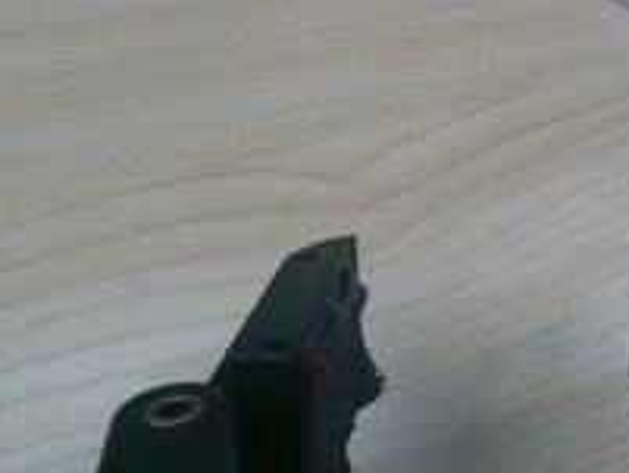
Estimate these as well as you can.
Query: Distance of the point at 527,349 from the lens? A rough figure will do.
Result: 144 mm or so.
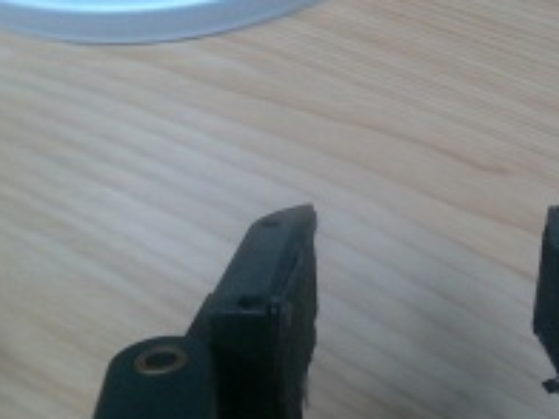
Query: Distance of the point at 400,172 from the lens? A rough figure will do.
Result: 171 mm or so.
